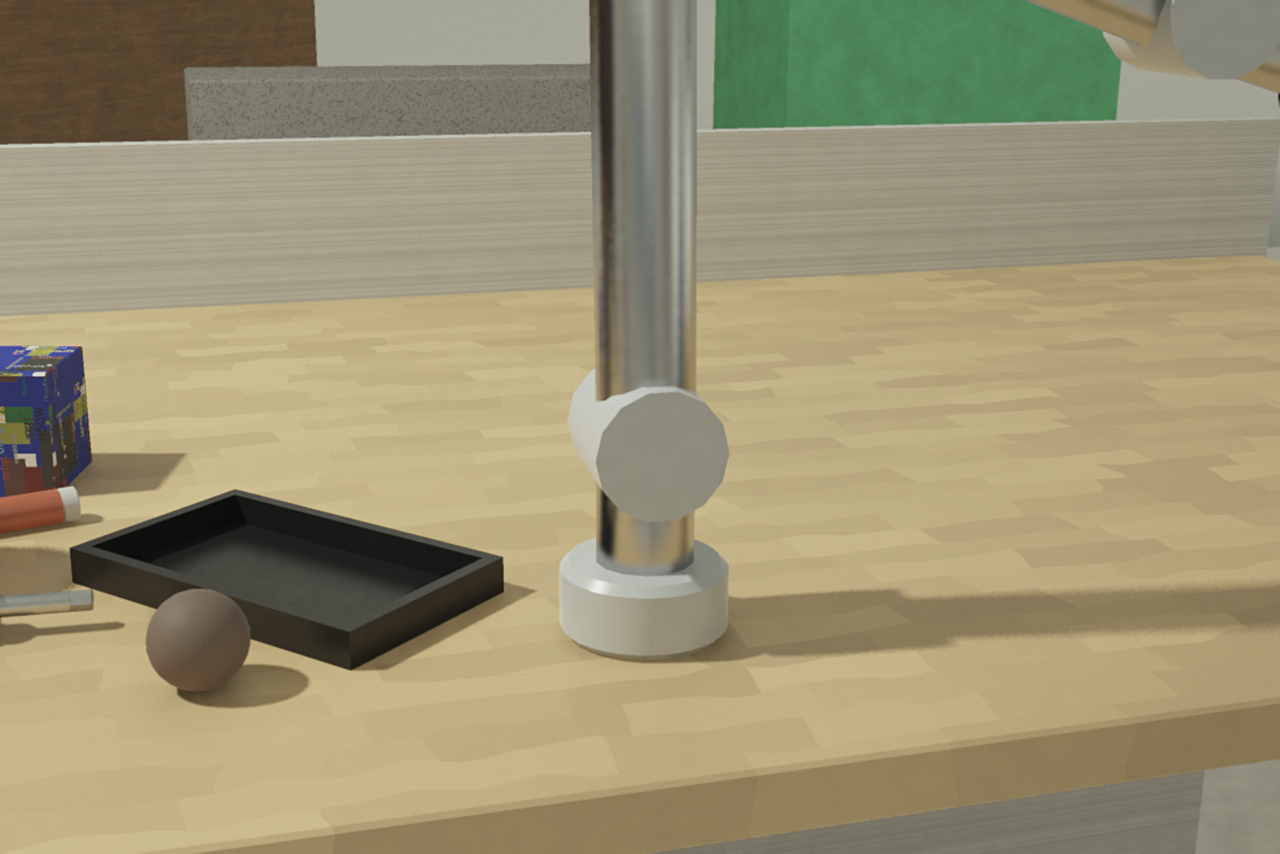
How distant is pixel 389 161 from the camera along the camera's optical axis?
1.432m

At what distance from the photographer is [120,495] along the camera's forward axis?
3.079 ft

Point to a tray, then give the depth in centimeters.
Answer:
(295, 573), 81.8 centimeters

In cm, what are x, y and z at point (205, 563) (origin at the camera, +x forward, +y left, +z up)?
(83.0, 21.9, -6.9)

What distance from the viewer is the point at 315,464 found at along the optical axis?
0.998 metres

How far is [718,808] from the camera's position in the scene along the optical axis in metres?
0.634

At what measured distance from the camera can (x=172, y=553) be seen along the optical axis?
84.3 centimetres

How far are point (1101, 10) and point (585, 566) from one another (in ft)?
1.117

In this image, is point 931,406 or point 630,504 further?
point 931,406

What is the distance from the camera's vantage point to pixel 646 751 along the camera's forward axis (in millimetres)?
648

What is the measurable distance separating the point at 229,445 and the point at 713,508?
31.8 cm

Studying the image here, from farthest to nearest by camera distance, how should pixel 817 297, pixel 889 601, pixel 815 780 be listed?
pixel 817 297
pixel 889 601
pixel 815 780

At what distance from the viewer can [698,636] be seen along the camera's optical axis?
2.404 feet

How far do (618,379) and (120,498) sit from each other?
0.367m

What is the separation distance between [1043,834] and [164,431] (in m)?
1.181

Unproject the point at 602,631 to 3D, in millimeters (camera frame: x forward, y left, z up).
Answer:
(728, 17, -90)

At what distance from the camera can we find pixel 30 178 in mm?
1351

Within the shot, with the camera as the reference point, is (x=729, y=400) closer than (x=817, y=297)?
Yes
